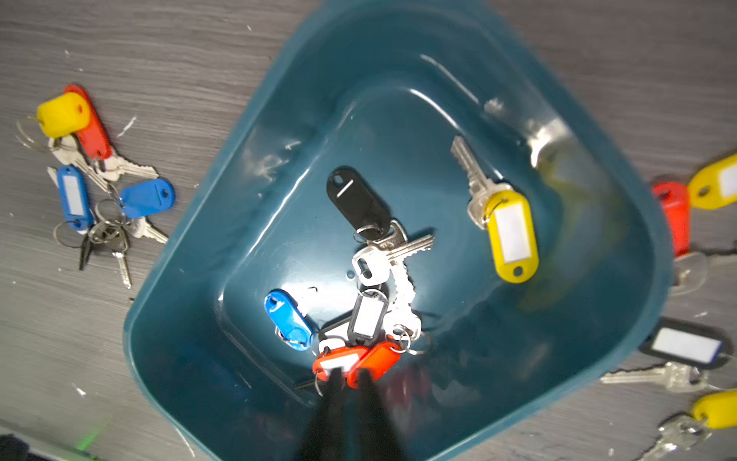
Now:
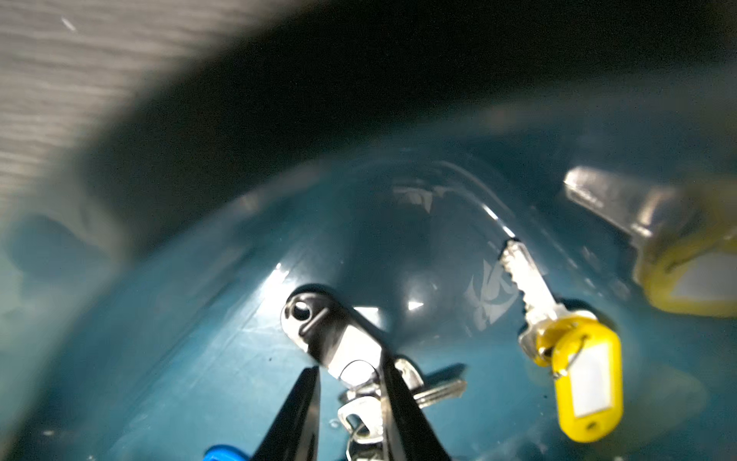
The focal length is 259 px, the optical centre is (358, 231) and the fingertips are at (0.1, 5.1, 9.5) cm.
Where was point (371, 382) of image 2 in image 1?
[377, 238]
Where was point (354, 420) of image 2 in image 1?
[362, 264]
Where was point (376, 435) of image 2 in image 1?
[376, 278]
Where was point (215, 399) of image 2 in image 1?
[281, 249]
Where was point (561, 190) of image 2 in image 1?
[480, 109]
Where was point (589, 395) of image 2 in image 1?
[513, 245]
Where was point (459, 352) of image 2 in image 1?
[430, 221]
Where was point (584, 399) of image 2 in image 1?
[510, 248]
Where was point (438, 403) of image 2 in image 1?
[416, 254]
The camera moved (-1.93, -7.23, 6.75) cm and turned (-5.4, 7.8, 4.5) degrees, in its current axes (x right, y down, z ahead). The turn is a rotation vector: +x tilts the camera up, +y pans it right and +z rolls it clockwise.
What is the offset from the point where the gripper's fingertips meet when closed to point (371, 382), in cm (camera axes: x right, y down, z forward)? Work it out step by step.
Same point in image 1: (377, 238)
Lens distortion: small
Without the rotation = (377, 238) rotated by (5.4, -7.8, -4.5) degrees = (341, 213)
Parallax in y = 213 - 382 = -169 px
Pixels from centre = 213 - 231 = -18 px
Depth = (focal length * move down - pixels from centre * move ahead) / parallax = (259 * (-7.23) - (-18) * 6.75) / (-169) = (-1872.57 - (-121.5)) / (-169) = -1751.07 / (-169) = 10.4 cm
Right of the camera ≈ 0.5 cm
Down from the camera ≈ 5.7 cm
From the fingertips = (right, down, depth) - fingertips = (0.5, 5.7, 10.4) - (0.1, 5.1, 9.5) = (0.4, 0.6, 0.9) cm
If I closed now, would that point be between the fingertips? maybe
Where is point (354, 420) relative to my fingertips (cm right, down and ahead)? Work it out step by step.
Same point in image 1: (362, 264)
Lens distortion: small
Without the rotation = (362, 264) rotated by (5.4, -7.8, -4.5) degrees = (328, 241)
Parallax in y = 241 - 420 = -179 px
Pixels from centre = 241 - 231 = 10 px
Depth = (focal length * move down - pixels from centre * move ahead) / parallax = (259 * (-7.23) - 10 * 6.75) / (-179) = (-1872.57 - 67.5) / (-179) = -1940.07 / (-179) = 10.8 cm
Right of the camera ≈ -0.2 cm
Down from the camera ≈ 7.4 cm
From the fingertips = (right, down, depth) - fingertips = (-0.2, 7.4, 10.8) - (0.1, 5.1, 9.5) = (-0.3, 2.3, 1.3) cm
If I closed now, would that point be between the fingertips? no
